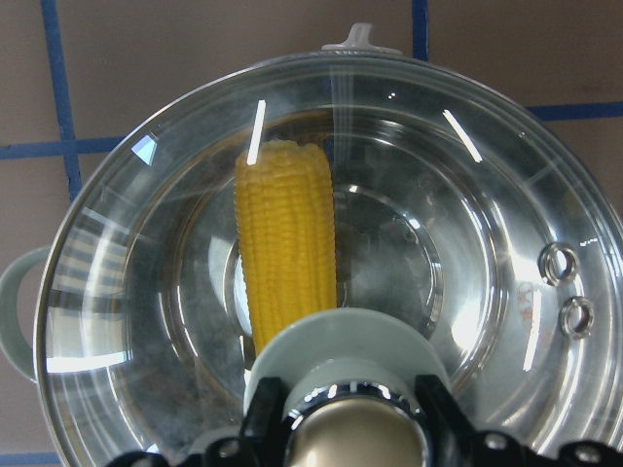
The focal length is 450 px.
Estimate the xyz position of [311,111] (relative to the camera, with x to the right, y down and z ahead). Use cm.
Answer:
(-0.3, -5.0, 19.0)

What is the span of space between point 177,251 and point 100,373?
0.066 meters

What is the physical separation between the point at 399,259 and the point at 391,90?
0.133 metres

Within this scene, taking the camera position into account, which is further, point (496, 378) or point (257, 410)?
point (496, 378)

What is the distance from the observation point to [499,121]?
16.4 centimetres

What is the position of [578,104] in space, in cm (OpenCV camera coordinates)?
(17.2, -8.3, 29.6)

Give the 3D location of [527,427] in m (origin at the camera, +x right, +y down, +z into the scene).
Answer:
(0.103, 0.097, 0.219)

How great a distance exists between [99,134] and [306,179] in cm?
17.2

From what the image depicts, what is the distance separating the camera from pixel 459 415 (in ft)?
0.408

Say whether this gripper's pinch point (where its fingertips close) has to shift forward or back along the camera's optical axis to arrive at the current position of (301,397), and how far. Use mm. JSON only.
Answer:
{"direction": "back", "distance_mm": 28}

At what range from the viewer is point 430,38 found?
290 mm

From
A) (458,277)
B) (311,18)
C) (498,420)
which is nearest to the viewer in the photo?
(498,420)

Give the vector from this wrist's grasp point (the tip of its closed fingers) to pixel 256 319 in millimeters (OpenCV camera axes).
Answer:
(-43, -13, 76)

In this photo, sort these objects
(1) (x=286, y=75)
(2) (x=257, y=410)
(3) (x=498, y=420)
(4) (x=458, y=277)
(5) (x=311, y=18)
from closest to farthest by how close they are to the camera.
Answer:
(2) (x=257, y=410) < (1) (x=286, y=75) < (3) (x=498, y=420) < (4) (x=458, y=277) < (5) (x=311, y=18)

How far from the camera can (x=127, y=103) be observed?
30.1 cm

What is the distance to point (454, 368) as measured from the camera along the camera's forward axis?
27.0 cm

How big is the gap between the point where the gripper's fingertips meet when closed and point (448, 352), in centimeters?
13.5

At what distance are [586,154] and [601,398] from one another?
0.174m

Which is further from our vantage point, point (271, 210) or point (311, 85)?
point (271, 210)

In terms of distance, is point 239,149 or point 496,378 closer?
point 239,149

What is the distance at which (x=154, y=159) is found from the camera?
6.89 inches

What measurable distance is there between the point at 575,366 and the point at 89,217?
21.6 centimetres

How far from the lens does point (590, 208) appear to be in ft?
0.544

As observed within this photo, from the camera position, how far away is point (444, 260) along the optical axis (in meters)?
0.270

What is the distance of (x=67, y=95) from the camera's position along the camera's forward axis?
30.1 centimetres

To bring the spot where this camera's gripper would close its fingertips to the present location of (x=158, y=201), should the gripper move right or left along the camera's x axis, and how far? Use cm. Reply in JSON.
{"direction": "left", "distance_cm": 7.9}

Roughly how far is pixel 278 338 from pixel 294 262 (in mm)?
77
